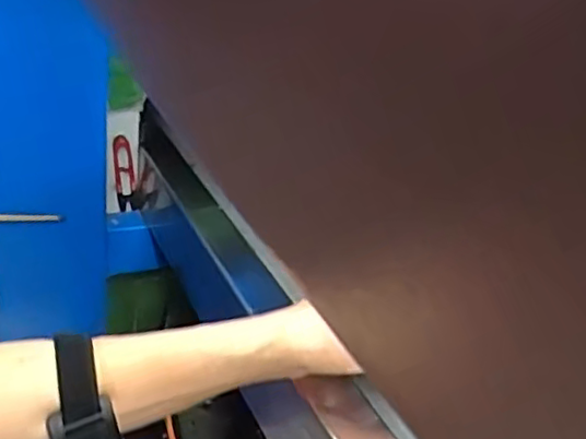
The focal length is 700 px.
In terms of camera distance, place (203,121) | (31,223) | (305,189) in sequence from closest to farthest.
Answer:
(31,223) < (203,121) < (305,189)

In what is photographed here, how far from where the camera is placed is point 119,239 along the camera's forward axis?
74.8 cm

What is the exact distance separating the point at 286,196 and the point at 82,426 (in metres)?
0.498

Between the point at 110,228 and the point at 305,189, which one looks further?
the point at 305,189

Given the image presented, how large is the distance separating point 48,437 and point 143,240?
40.2 cm

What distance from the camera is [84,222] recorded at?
0.719m

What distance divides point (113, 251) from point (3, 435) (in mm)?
402

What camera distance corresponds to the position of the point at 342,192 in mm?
843

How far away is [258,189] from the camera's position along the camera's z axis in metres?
0.824

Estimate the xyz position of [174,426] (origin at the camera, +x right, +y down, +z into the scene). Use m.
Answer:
(-0.141, 0.246, 0.818)

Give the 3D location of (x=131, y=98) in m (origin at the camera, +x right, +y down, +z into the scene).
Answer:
(-0.167, -0.125, 0.712)

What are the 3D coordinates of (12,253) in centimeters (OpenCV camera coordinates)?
(-28.9, 3.6, 70.2)

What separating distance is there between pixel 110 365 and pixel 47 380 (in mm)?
36

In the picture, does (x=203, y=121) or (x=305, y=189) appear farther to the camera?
(x=305, y=189)

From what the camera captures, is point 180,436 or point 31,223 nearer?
point 31,223

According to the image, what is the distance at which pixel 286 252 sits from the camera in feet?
2.812

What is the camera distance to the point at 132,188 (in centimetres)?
75.9

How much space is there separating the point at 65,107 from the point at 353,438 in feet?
1.474

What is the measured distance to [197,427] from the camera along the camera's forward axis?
0.814 m

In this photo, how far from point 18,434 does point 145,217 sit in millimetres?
446

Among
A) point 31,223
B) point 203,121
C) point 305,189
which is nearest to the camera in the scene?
point 31,223

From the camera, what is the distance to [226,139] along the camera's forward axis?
2.542 feet

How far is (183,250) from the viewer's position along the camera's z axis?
2.526 ft
